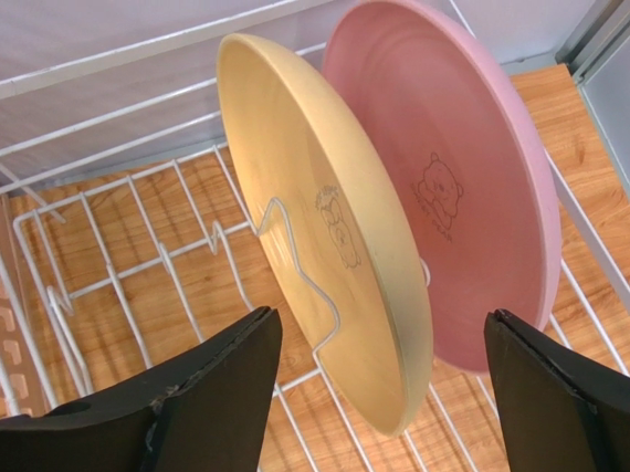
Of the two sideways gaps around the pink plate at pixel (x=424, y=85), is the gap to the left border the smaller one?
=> No
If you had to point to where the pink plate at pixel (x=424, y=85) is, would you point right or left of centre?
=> Right
